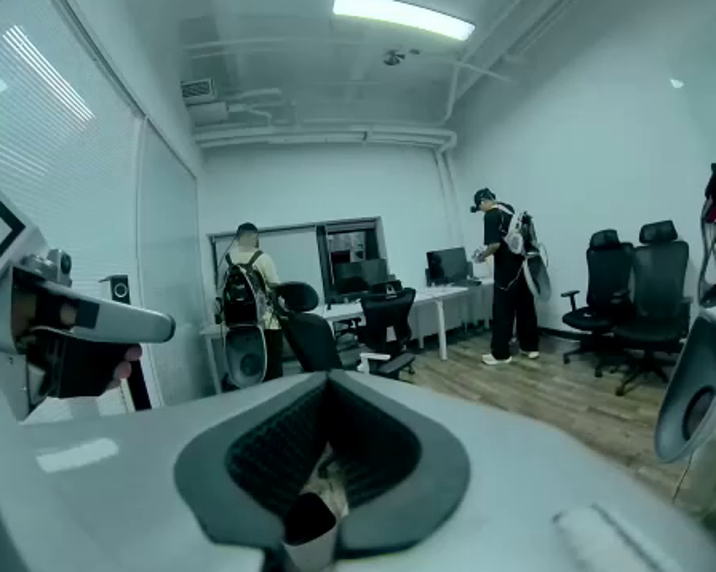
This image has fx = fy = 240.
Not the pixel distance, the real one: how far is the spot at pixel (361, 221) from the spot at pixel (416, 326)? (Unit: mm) Just about 1585mm.
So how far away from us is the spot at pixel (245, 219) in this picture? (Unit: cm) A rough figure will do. Roughly 262cm.
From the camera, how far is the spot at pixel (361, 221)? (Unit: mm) I'd estimate 3158mm.
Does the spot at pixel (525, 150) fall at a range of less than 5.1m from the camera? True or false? true
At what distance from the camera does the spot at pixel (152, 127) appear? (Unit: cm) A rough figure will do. Close to 116cm.
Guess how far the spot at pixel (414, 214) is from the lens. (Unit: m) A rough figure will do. That's 3.27m.
